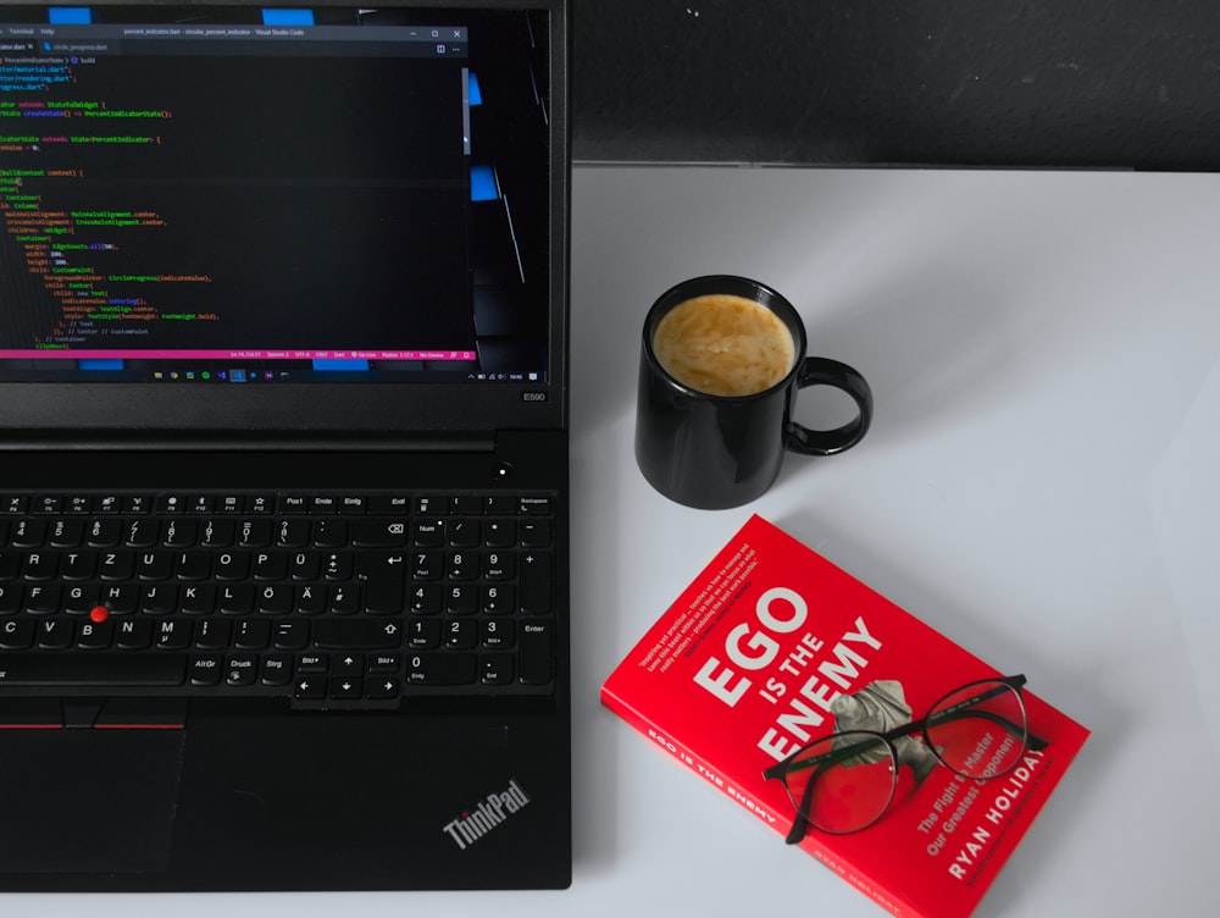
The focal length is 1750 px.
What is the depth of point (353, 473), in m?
0.931
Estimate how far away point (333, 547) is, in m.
0.898
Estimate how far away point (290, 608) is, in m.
0.881
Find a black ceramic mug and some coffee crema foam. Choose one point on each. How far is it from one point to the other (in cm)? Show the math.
Black ceramic mug: at (736, 410), depth ≈ 86.5 cm
Coffee crema foam: at (724, 346), depth ≈ 91.5 cm
Offset in the image plane ≈ 3.5 cm
Depth offset = 91.5 − 86.5 = 5.0 cm
Straight-line distance = √(offset in the image plane² + depth offset²) = √(3.5² + 5.0²) = 6.1 cm
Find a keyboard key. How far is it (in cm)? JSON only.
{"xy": [356, 635], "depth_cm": 87.1}
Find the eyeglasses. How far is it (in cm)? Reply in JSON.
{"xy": [875, 758], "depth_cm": 83.7}
